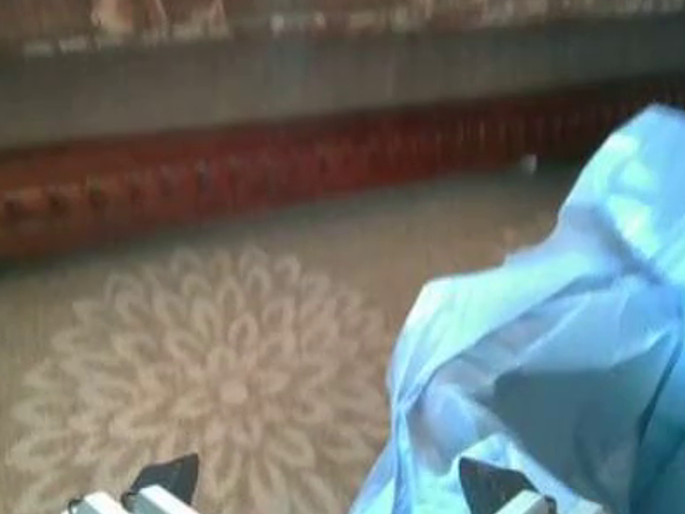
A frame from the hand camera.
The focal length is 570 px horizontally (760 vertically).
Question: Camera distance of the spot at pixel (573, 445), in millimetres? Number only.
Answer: 333

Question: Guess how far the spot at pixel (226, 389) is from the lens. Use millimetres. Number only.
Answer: 613

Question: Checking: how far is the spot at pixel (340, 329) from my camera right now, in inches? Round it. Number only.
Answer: 28

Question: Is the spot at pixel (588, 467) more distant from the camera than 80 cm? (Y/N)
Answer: N.

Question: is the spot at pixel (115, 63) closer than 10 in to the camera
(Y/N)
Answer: N.

